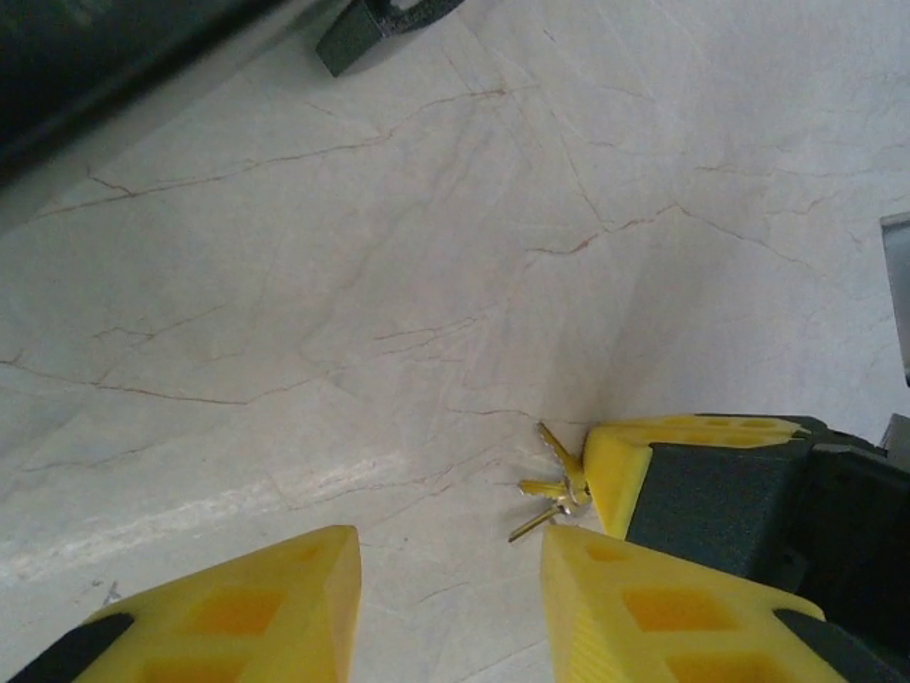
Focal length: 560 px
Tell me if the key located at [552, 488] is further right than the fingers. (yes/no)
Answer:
Yes
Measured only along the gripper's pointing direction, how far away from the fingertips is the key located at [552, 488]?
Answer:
81 mm
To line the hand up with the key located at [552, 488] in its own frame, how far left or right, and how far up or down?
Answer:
Right 35 mm; down 56 mm
